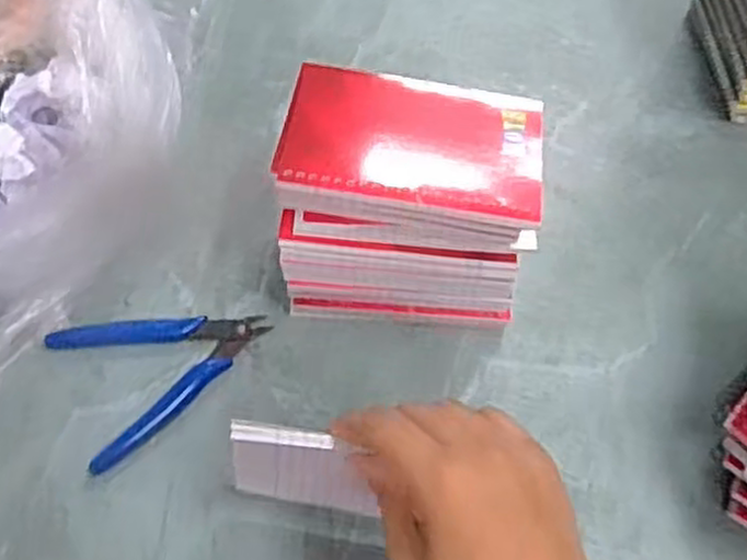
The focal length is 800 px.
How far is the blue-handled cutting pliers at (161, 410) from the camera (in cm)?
46.2
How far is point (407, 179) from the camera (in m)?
0.419
